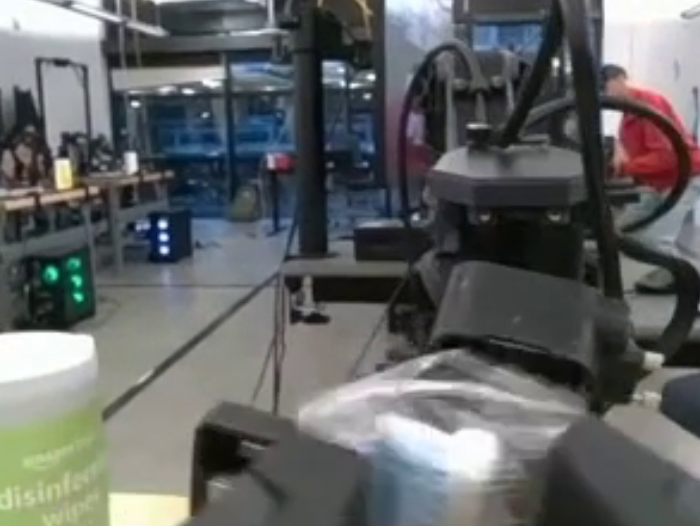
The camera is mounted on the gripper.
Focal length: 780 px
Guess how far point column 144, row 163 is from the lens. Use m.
5.86 m

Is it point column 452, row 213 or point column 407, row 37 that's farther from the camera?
Point column 407, row 37

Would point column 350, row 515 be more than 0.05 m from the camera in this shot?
Yes

